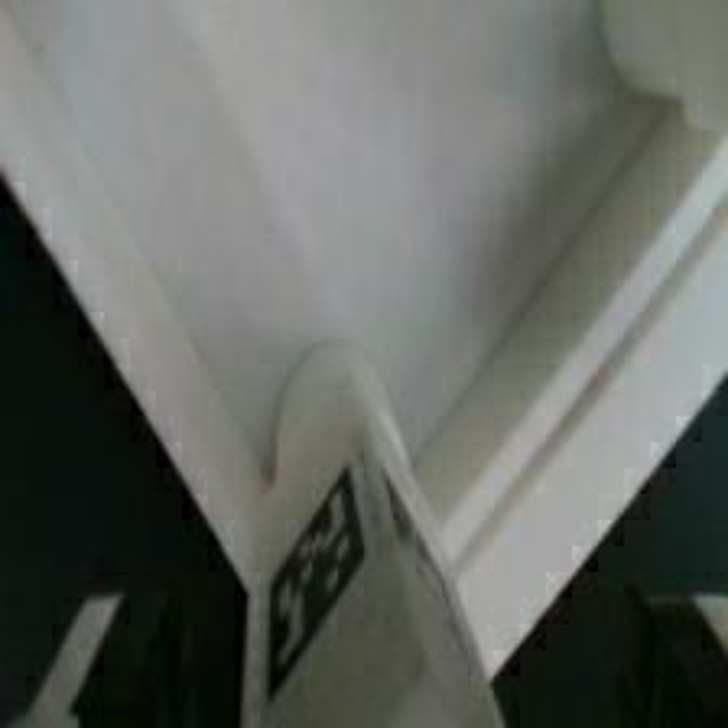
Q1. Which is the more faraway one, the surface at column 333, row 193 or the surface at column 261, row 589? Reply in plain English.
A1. It's the surface at column 333, row 193.

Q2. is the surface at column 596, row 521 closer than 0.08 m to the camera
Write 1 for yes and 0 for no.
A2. 0

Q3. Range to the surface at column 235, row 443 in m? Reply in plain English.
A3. Its depth is about 0.139 m.

